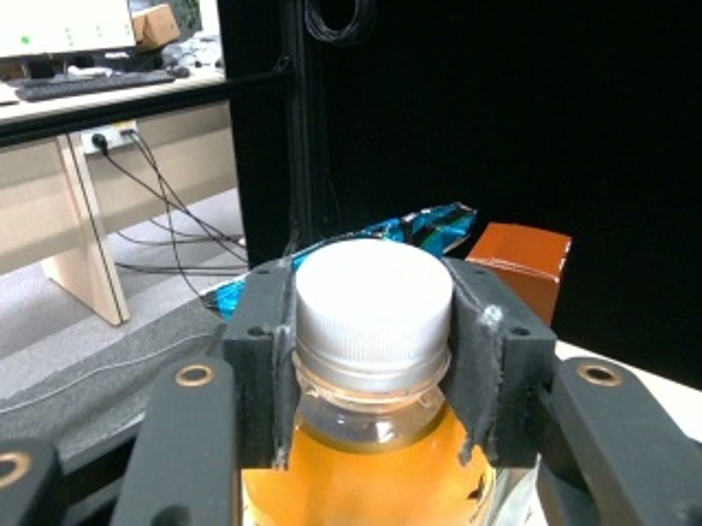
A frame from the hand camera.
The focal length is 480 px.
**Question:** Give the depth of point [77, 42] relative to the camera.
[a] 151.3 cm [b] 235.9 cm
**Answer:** [a] 151.3 cm

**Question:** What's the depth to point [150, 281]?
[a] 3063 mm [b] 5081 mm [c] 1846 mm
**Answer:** [c] 1846 mm

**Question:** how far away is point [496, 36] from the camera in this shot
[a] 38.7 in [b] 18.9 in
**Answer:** [a] 38.7 in

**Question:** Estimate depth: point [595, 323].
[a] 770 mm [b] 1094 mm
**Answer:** [b] 1094 mm

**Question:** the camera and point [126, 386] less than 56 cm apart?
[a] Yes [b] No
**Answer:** [b] No

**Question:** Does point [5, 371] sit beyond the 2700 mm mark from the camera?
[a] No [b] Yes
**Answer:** [a] No

